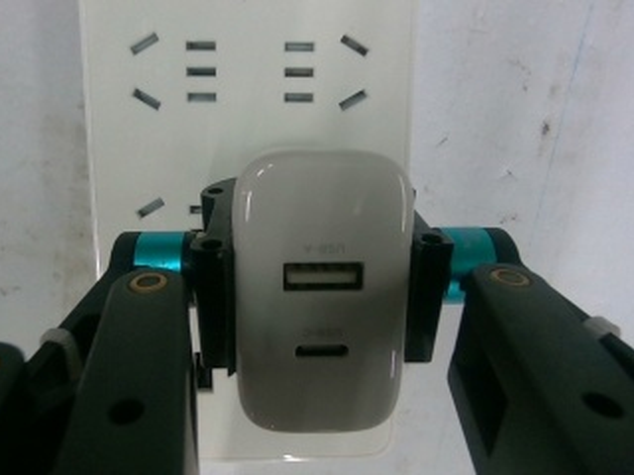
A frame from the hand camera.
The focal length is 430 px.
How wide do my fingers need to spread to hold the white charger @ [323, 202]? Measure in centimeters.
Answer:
3.5 cm
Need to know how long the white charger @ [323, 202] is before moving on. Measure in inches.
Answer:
2.4 in
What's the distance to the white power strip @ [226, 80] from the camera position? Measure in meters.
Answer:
0.112 m
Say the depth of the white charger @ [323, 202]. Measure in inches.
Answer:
3.4 in
